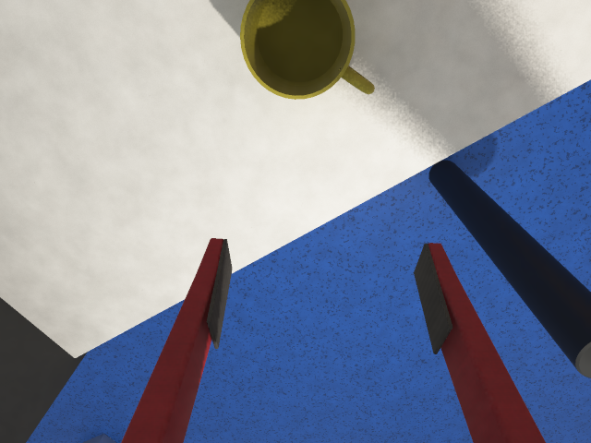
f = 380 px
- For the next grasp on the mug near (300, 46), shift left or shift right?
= left
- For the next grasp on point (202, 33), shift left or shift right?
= left
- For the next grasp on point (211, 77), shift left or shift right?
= left
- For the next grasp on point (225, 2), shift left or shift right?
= left
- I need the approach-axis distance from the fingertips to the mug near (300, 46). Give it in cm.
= 29.3
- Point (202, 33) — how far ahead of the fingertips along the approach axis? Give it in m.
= 0.301
